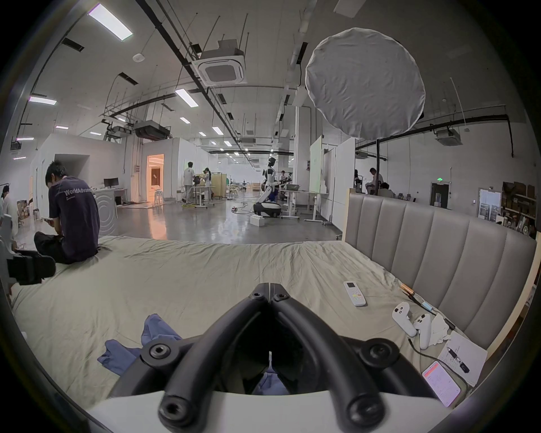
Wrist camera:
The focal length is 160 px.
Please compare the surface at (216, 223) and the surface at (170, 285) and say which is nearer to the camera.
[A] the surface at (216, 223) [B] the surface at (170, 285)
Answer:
[B] the surface at (170, 285)
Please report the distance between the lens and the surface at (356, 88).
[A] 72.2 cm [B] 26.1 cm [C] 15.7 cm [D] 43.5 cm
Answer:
[A] 72.2 cm
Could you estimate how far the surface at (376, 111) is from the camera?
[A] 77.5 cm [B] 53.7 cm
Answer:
[A] 77.5 cm
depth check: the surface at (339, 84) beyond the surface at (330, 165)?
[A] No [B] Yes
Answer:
[A] No
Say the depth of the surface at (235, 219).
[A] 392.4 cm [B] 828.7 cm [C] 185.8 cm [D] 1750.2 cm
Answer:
[A] 392.4 cm
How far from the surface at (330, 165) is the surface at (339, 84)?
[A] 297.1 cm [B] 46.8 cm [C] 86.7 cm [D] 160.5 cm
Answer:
[A] 297.1 cm
